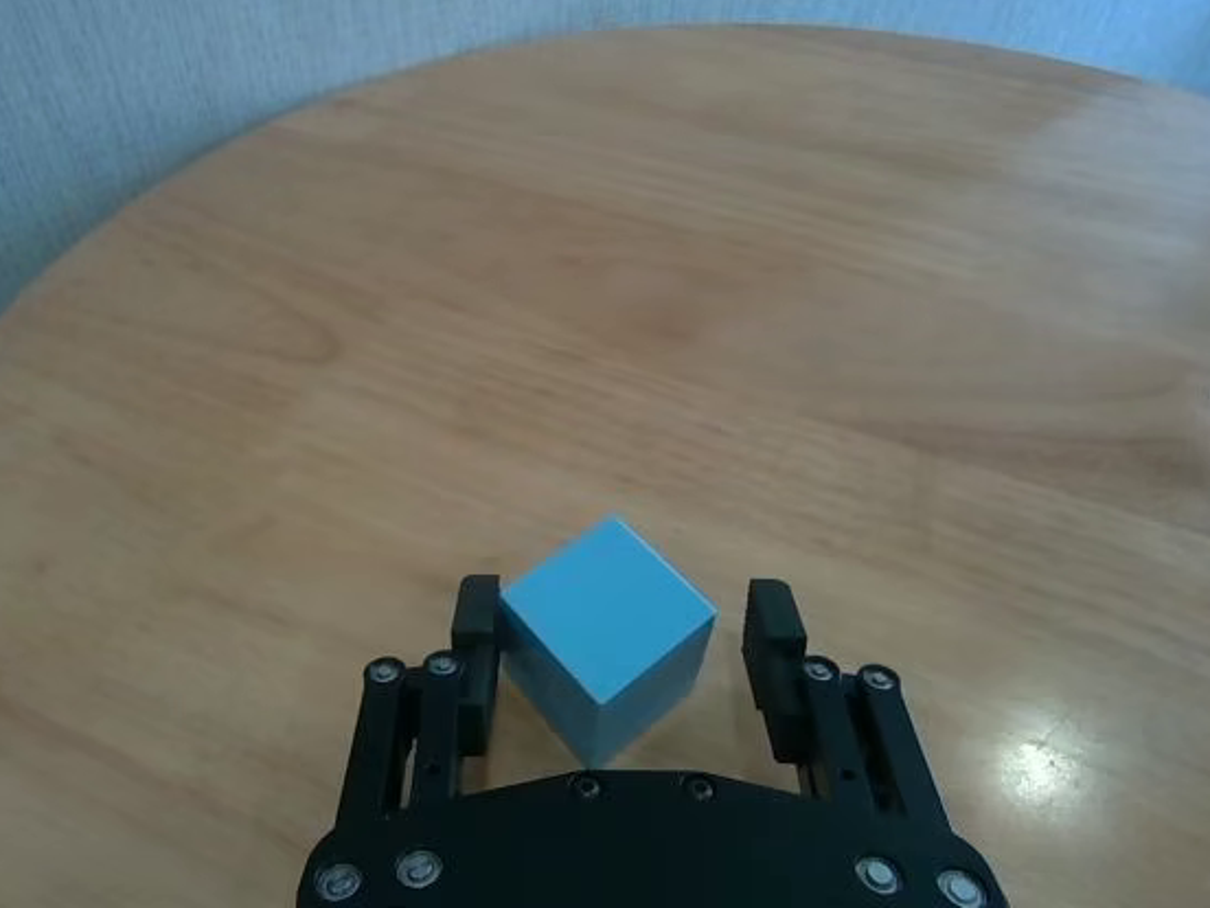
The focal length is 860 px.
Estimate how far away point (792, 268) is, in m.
0.296
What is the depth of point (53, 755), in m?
0.168
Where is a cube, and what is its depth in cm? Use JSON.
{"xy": [608, 632], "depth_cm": 15.9}
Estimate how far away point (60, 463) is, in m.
0.221
